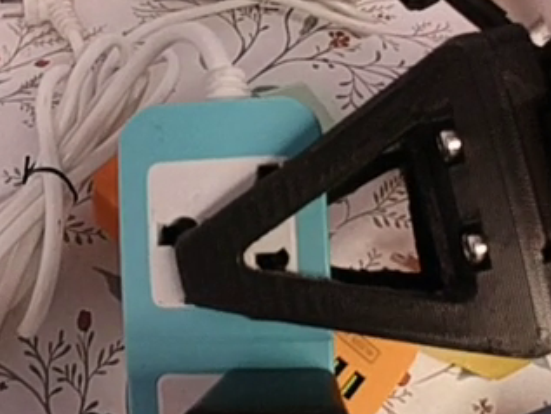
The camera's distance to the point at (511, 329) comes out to 4.0 in.
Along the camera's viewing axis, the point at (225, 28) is 14.1 in out.
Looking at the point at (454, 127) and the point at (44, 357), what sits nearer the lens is the point at (454, 127).
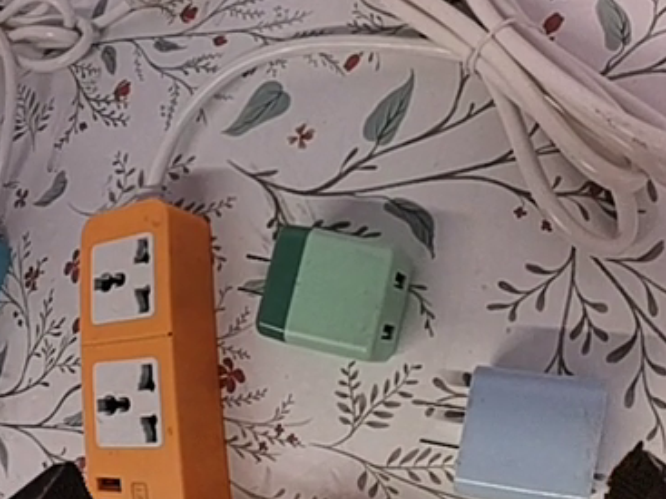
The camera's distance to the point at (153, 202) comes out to 9.4 in.
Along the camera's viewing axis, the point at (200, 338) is 9.4 in out.
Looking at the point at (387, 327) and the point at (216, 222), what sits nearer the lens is the point at (387, 327).
